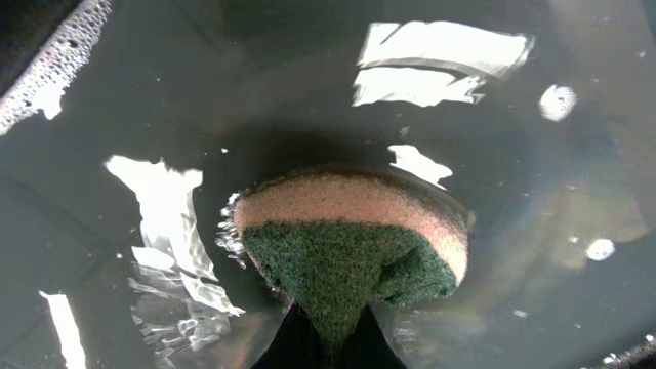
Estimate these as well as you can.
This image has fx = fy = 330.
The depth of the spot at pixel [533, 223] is 0.086 m.
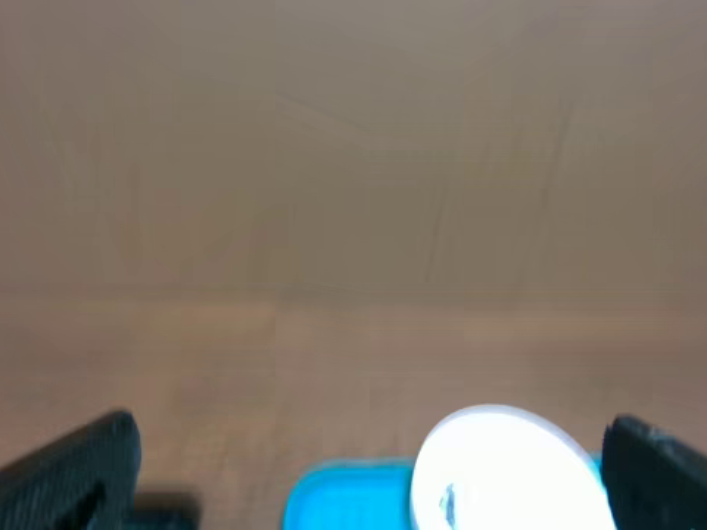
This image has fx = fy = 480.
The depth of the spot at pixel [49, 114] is 0.561 m.
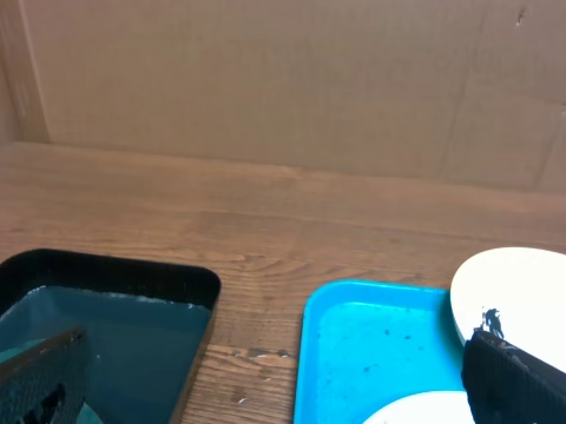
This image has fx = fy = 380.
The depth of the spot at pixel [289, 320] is 0.328 m.
